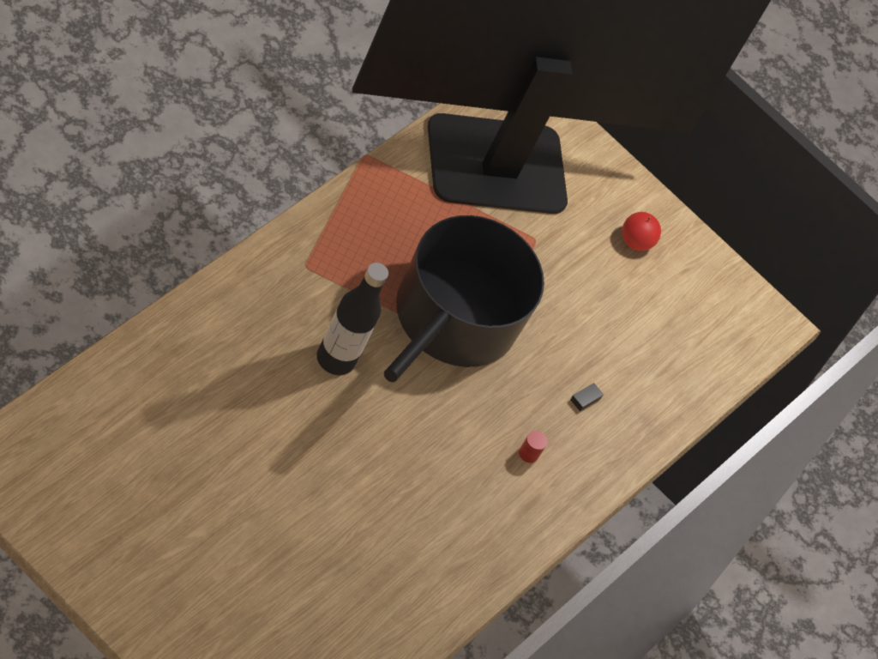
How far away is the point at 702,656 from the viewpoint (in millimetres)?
4926

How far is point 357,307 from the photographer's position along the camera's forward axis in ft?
12.80

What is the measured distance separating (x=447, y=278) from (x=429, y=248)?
2.49 inches

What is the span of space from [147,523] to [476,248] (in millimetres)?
712

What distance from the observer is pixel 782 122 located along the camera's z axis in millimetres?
4399

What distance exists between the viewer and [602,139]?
14.521 ft

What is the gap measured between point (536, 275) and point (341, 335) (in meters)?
0.34

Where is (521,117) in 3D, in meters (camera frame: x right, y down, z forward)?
(0.126, -0.322, 4.181)

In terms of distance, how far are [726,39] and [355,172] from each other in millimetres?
608

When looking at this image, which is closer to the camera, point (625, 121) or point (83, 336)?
point (625, 121)

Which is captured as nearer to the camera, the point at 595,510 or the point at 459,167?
the point at 595,510

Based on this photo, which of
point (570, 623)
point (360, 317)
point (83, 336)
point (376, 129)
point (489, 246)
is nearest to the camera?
point (570, 623)

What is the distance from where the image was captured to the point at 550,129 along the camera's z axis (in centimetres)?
439.1

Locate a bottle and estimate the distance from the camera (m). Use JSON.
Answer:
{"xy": [352, 323], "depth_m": 3.918}

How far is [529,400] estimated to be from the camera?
4.10 meters

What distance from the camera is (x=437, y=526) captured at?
12.908ft

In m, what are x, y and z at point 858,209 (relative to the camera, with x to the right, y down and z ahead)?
(0.670, -0.191, 4.372)

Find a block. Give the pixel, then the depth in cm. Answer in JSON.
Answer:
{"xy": [586, 396], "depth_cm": 412.0}

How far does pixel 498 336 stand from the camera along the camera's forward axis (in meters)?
4.04
